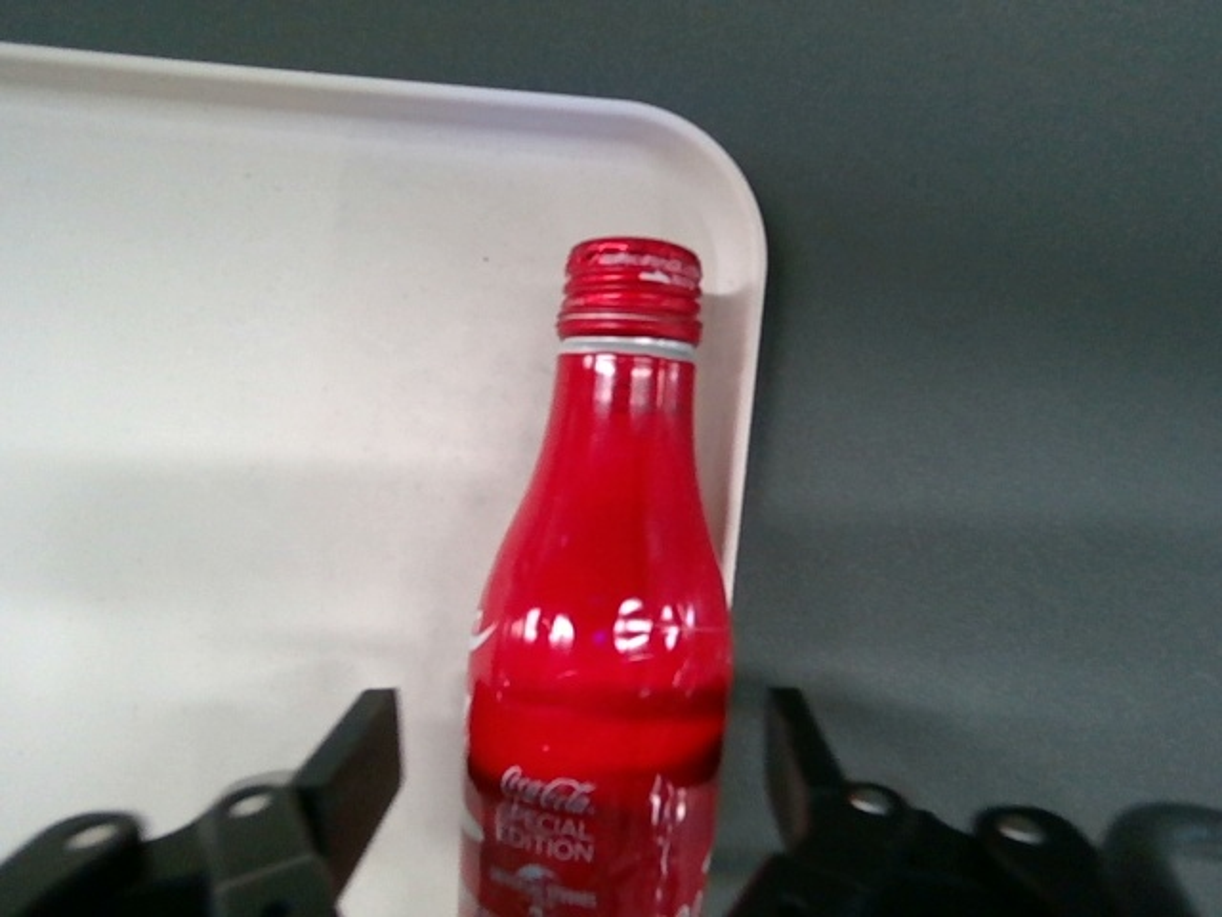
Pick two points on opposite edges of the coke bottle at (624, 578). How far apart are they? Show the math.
Real size: about 4.7 cm
Endpoints: (490, 574), (723, 582)
Apparent size = sqrt((723 - 490)^2 + (582 - 574)^2) = 233 px
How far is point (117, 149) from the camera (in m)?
0.176
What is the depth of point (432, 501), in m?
0.178
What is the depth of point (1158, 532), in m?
0.178
